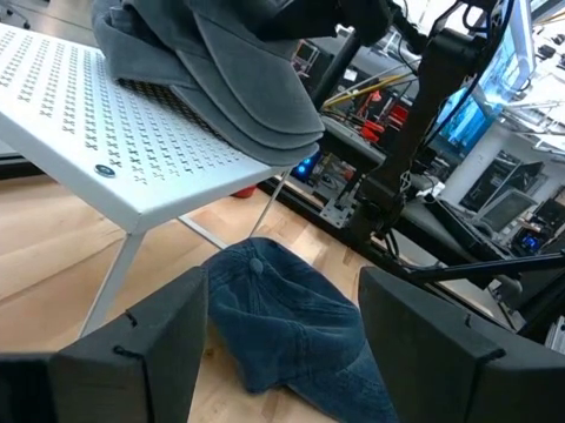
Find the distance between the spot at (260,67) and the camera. 13 inches
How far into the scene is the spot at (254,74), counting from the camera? 13 inches
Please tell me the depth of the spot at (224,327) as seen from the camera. 13 inches
